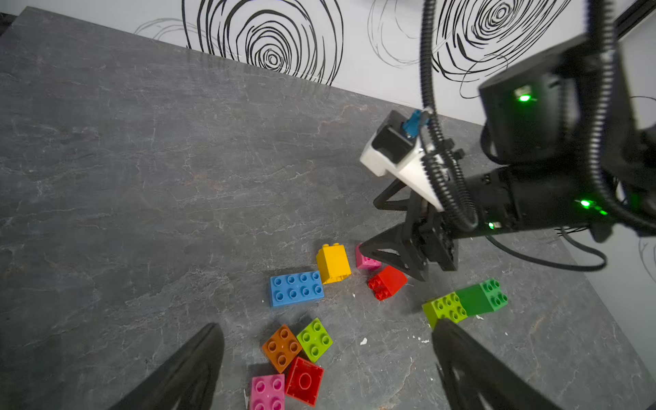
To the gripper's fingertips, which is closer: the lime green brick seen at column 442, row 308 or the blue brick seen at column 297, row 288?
The blue brick.
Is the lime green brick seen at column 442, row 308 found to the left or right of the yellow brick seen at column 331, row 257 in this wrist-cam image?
Right.
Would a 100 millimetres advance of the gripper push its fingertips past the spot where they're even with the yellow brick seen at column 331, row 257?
No.
